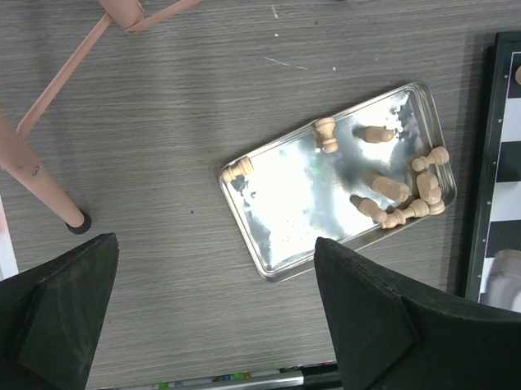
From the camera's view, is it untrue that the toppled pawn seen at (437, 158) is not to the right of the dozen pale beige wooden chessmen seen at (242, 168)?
Yes
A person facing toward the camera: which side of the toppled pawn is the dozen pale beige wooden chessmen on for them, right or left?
Right
